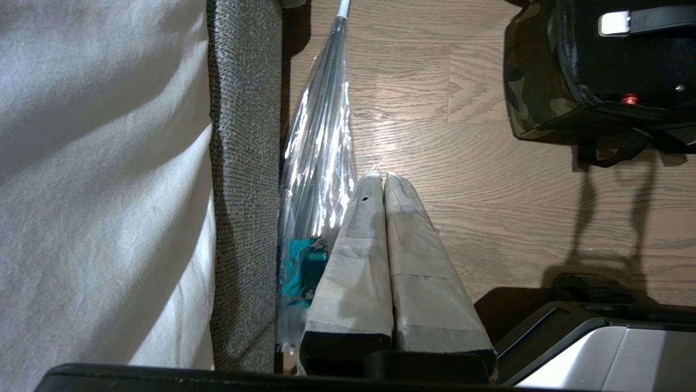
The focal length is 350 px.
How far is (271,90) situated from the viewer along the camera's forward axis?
0.427 m

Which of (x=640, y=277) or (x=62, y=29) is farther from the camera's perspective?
(x=640, y=277)

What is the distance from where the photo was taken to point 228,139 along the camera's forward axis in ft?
0.970

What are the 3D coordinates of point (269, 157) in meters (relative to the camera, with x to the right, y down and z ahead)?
(-0.093, -0.052, 0.426)

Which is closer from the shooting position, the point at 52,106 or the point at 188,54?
the point at 52,106

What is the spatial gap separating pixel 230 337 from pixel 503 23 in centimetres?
61.6

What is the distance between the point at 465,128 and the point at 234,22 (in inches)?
16.34

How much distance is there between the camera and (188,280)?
0.234 metres

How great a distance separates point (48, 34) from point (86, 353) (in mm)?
128

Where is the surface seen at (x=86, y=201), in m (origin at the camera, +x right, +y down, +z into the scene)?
(-0.112, 0.001, 0.152)

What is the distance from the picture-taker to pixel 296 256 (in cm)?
51.0

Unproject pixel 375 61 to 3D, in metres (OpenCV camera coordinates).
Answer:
(0.048, -0.235, 0.598)

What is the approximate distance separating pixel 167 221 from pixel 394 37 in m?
0.518

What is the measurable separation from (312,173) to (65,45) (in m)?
0.418

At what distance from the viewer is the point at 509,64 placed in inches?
22.32

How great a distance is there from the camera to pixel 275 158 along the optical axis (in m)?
0.458

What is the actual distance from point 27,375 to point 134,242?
6.7 cm

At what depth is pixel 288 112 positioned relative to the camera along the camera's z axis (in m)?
0.605

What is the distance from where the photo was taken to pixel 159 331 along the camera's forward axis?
0.203 m

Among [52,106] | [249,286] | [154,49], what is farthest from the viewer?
[249,286]

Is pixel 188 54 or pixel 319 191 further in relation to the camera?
pixel 319 191

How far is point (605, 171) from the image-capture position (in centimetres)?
58.3

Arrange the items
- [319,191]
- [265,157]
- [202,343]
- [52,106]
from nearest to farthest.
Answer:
[52,106] < [202,343] < [265,157] < [319,191]
